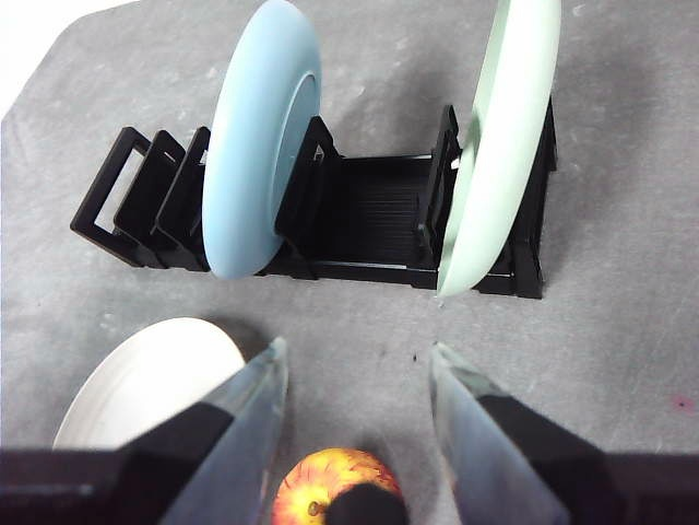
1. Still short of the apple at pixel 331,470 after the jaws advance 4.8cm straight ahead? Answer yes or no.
Yes
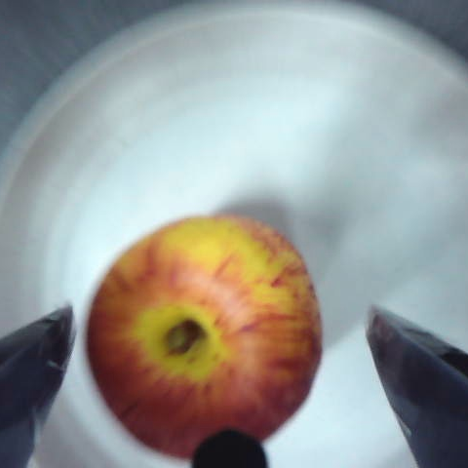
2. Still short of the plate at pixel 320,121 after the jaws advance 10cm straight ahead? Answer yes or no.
No
